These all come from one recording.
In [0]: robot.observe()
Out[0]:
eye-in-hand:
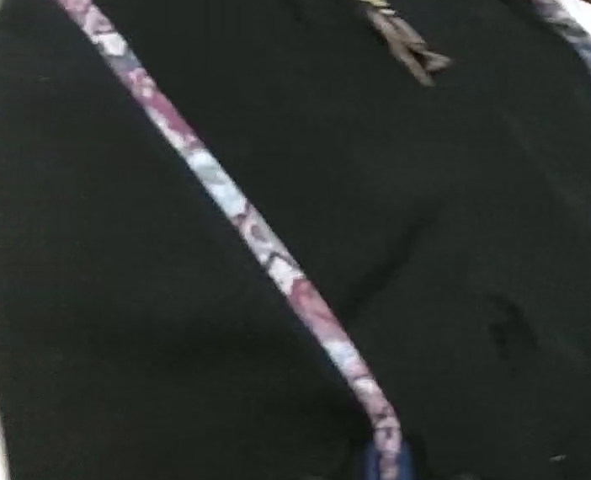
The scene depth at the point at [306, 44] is 33.9 cm.
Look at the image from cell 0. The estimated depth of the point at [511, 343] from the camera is 30.2 cm.
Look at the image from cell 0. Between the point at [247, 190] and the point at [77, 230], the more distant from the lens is the point at [247, 190].
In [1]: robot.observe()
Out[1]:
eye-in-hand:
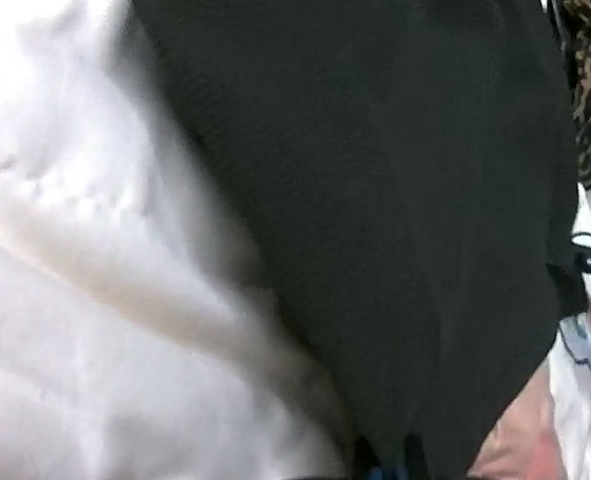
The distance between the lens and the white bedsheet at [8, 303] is 11.6 cm.
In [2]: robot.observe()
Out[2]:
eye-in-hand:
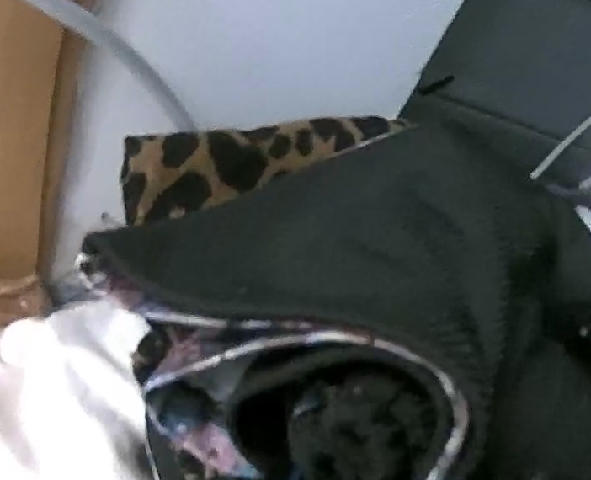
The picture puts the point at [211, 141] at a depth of 26.1 cm.
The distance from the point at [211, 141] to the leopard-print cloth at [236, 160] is 1.4 cm.
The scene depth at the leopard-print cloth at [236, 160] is 26.7 cm.
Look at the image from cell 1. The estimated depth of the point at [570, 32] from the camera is 48.1 cm.
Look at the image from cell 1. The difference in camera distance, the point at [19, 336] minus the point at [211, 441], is -3.3 cm.
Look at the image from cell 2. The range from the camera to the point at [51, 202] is 27.9 cm.
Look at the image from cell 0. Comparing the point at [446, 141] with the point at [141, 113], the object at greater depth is the point at [446, 141].
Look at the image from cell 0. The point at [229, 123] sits 29.4 cm from the camera.
